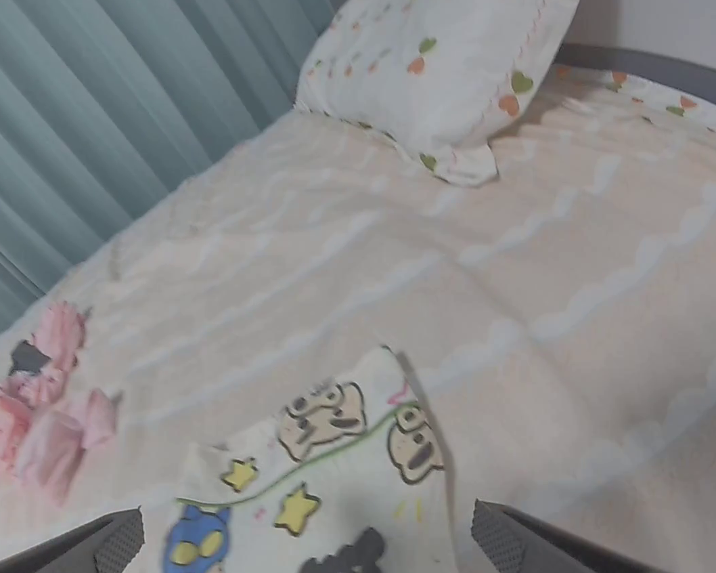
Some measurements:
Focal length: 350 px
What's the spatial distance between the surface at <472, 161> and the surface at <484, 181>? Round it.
Estimated: 3 cm.

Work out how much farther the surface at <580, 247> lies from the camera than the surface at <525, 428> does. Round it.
7 cm farther.

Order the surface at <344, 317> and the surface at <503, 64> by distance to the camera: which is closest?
I'd say the surface at <344, 317>.

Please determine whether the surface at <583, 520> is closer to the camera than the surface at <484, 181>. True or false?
True.

